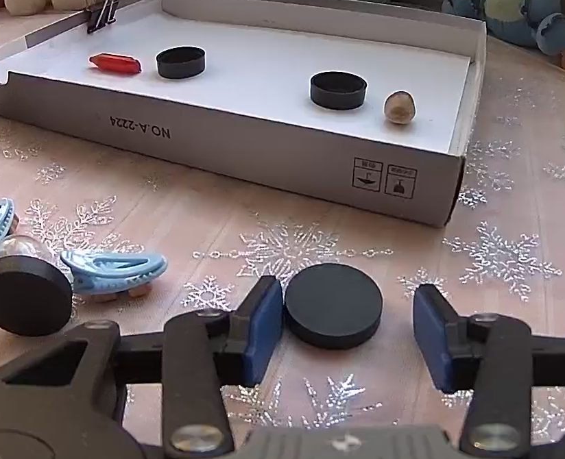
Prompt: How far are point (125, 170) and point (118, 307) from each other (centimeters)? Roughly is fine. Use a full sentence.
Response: Between point (125, 170) and point (118, 307), the distance is 9 centimeters.

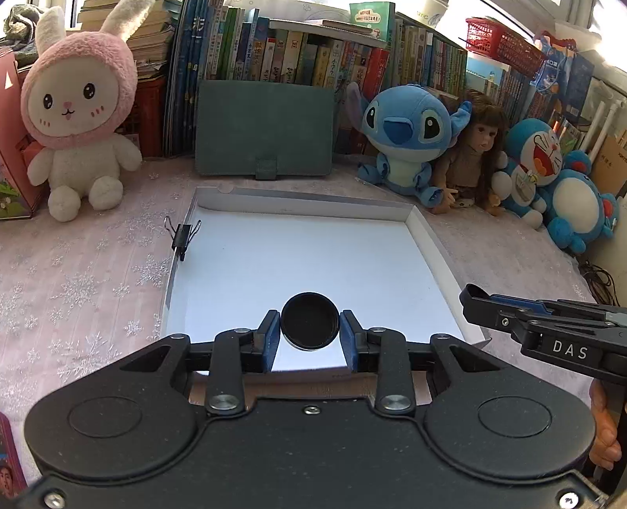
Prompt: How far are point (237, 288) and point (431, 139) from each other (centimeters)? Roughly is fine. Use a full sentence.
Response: Between point (237, 288) and point (431, 139), the distance is 35 centimeters.

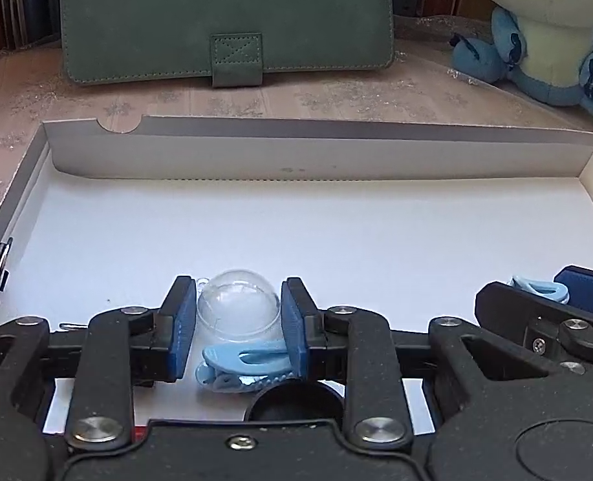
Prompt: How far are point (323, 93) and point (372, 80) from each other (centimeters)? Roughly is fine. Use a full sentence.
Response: Between point (323, 93) and point (372, 80), the distance is 4 centimeters.

